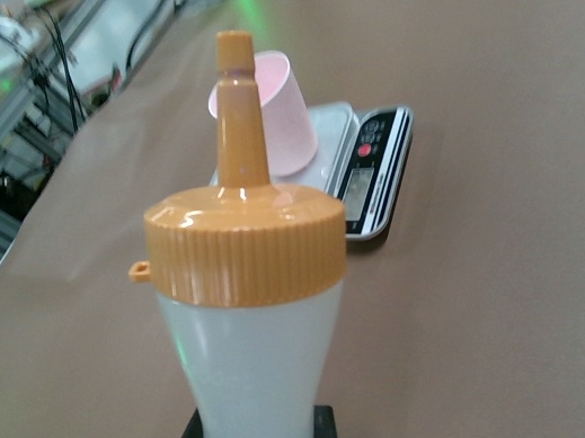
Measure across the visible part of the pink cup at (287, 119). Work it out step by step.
Physical size ~ 9.9 cm
Edge pixels: (277, 52), (295, 172)
Apparent size = sqrt((295 - 277)**2 + (172 - 52)**2) = 121 px
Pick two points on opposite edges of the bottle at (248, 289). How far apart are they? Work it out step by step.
Physical size ~ 4.8 cm
Edge pixels: (131, 274), (338, 302)
Apparent size = sqrt((338 - 131)**2 + (302 - 274)**2) = 209 px
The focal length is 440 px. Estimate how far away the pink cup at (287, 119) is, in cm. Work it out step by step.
Distance = focal length * physical size / apparent size = 440 * 9.9 / 121 = 36.0 cm
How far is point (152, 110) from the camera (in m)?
0.694
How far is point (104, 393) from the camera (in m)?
0.432
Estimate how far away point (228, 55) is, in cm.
8.5
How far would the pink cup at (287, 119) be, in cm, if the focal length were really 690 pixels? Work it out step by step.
Distance = focal length * physical size / apparent size = 690 * 9.9 / 121 = 56.5 cm
